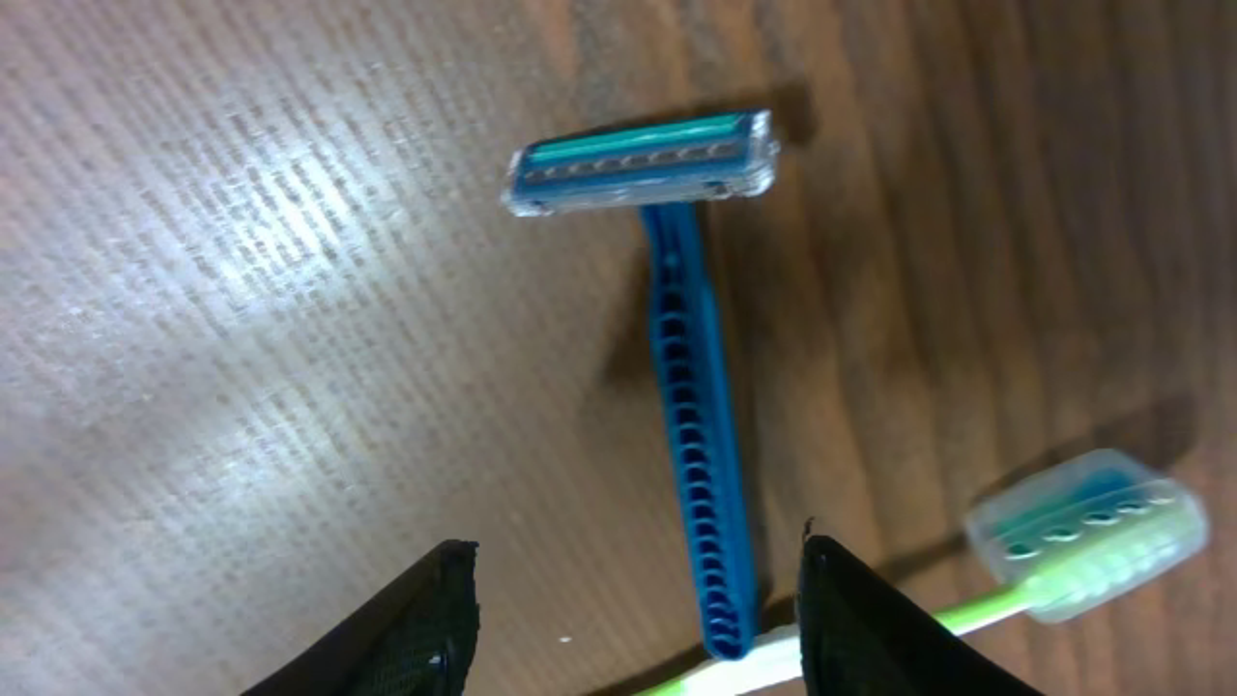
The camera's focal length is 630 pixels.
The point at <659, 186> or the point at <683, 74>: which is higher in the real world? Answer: The point at <659, 186>.
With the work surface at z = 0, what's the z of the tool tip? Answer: About 4.4 centimetres.
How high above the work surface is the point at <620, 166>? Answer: About 1.7 centimetres.
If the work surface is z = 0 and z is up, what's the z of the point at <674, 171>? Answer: About 2.3 centimetres.
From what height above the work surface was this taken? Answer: About 11.9 centimetres.
